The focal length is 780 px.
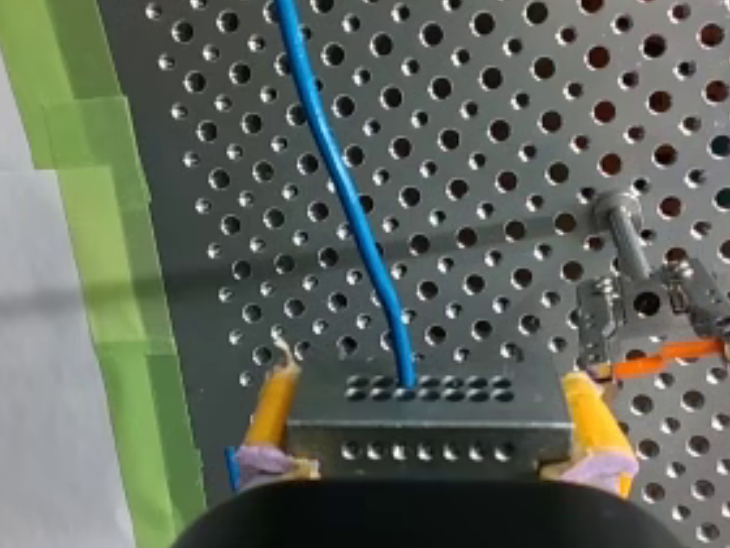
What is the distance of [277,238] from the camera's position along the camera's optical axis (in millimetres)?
339

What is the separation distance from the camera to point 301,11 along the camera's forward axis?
0.31 meters

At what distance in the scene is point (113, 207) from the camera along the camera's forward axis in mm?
355

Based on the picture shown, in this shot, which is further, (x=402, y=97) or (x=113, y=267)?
(x=113, y=267)

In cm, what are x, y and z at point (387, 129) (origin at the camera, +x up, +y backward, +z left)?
(5.8, -31.6, -0.9)

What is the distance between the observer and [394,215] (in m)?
0.32

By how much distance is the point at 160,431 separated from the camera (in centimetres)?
38.0

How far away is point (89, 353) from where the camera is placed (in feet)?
1.25

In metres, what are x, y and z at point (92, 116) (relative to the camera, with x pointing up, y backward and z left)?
(0.067, -0.347, 0.116)

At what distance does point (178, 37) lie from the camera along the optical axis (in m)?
0.33

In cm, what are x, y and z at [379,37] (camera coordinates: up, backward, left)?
(9.3, -31.0, -0.6)

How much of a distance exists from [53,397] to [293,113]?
0.619 ft

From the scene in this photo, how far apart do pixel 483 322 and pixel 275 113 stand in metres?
0.12

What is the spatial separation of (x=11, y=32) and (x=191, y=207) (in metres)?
0.10

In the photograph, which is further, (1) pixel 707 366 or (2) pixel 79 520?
(2) pixel 79 520

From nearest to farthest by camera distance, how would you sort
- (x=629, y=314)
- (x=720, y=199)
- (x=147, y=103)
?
(x=629, y=314)
(x=720, y=199)
(x=147, y=103)

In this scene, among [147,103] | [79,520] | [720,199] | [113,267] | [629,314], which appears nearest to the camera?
[629,314]

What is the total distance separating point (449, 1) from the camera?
0.984 ft

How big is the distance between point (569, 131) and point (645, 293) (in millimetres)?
124

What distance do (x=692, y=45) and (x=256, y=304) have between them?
205 millimetres

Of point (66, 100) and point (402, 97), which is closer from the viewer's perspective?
point (402, 97)

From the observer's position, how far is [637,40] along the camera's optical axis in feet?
0.93

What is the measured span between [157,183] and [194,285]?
1.84 inches
